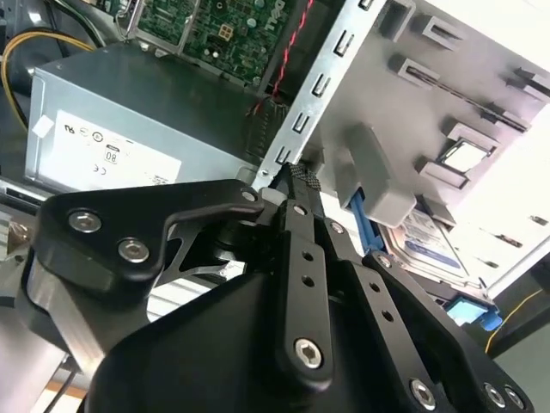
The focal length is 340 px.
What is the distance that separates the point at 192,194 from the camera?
99 mm

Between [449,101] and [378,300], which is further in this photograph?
[449,101]

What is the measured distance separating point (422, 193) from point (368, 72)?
0.153 m

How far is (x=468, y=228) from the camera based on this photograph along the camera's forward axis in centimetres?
42.6

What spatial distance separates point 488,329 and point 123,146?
31.3 cm

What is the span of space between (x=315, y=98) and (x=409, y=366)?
0.139 metres

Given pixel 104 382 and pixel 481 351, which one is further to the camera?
pixel 481 351

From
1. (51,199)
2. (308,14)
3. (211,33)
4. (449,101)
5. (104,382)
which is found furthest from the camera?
(449,101)

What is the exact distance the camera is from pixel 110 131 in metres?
0.207

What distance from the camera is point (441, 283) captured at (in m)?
0.267

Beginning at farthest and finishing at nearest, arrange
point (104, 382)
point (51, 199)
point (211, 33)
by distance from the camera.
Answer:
point (211, 33) → point (51, 199) → point (104, 382)

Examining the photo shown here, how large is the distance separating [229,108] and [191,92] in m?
0.031

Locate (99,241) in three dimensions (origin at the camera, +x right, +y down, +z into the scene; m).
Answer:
(-0.036, 0.007, 0.070)

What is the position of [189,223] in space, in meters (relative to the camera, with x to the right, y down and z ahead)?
(-0.023, 0.005, 0.093)

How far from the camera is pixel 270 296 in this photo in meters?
0.083

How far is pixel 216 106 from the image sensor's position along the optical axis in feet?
0.859

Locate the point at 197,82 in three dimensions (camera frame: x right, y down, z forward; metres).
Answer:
(-0.064, -0.104, 0.287)

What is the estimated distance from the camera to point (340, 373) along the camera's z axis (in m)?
0.070

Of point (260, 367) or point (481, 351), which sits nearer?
point (260, 367)

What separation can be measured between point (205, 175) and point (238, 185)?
11.1 centimetres

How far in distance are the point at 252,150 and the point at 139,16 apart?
16.3cm

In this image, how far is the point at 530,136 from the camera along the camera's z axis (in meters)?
0.359

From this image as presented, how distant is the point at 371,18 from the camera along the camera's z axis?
0.510 feet
